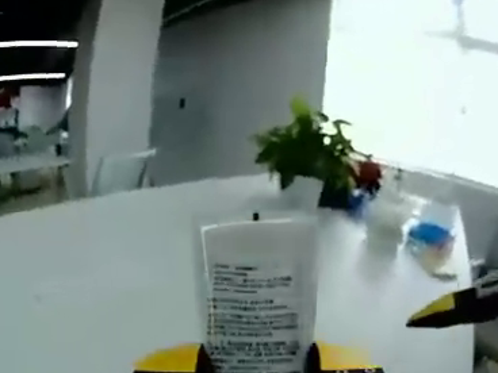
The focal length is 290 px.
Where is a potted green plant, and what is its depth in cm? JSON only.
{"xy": [310, 146], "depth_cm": 90.3}
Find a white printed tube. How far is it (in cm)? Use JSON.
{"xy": [260, 264], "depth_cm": 11.9}
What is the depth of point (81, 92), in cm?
214.1
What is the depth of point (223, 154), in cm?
289.1
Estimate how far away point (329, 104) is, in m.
2.195
